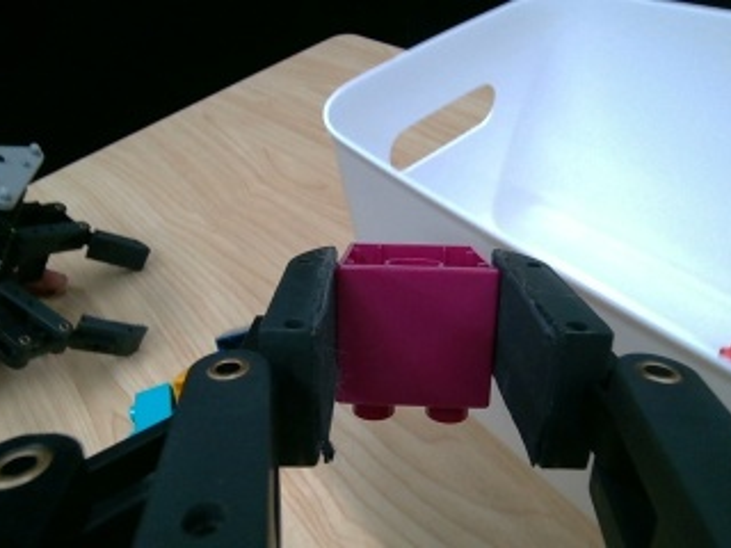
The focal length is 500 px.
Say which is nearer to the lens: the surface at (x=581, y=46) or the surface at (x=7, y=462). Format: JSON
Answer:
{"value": "surface at (x=7, y=462)"}
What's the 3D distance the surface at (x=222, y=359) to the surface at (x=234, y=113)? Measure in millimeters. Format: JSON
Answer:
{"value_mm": 516}
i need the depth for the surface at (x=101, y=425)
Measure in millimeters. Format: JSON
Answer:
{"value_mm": 292}
